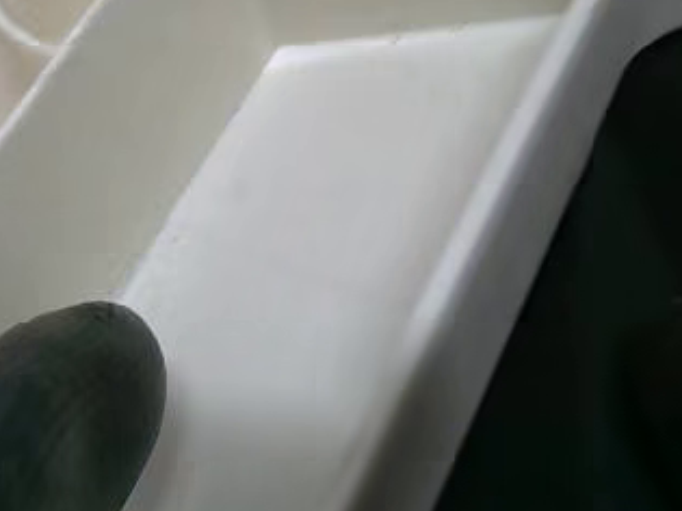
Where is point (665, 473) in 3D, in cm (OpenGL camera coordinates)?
(3.5, -2.4, -9.5)

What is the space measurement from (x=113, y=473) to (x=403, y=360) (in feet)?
0.094

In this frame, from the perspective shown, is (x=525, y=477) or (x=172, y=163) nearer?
(x=525, y=477)

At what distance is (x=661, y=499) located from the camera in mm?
95

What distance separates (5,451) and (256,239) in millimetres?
67

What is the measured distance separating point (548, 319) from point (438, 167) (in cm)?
2.9

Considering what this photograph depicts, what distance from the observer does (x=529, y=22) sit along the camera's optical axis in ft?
0.439

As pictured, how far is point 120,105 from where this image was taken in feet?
0.406

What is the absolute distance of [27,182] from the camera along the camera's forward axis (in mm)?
113

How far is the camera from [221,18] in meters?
0.137

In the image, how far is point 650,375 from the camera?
90mm

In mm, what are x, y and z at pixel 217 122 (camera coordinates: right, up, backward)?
(-20, 21, -140)

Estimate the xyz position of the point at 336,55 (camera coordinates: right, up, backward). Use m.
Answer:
(-0.001, 0.033, -0.144)

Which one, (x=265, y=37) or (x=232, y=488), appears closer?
(x=232, y=488)

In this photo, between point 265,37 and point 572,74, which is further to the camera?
point 265,37

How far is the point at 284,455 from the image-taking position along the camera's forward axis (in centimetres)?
10.6

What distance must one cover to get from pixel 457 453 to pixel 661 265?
37 mm

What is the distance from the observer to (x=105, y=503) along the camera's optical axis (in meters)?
0.078

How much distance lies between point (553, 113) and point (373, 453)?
4.2 centimetres

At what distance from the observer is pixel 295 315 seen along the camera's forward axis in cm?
11.9

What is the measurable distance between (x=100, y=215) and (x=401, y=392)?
0.066 metres
